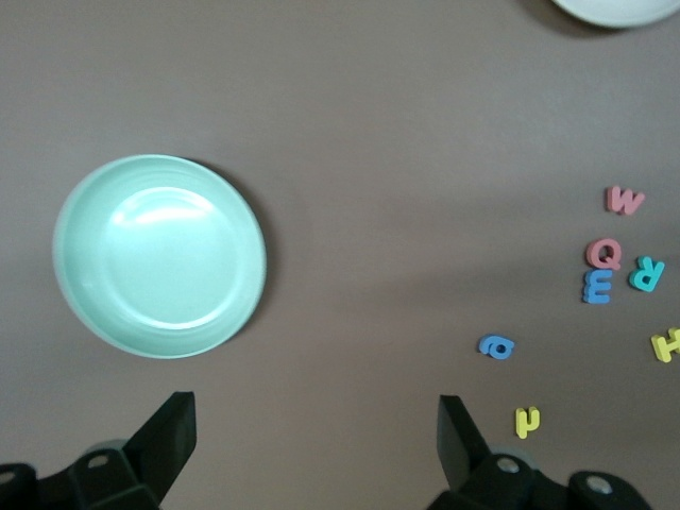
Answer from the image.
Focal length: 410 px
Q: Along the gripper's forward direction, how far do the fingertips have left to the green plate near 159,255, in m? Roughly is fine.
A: 0.26 m
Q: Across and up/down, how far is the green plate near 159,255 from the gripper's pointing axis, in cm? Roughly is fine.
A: left 18 cm, up 4 cm
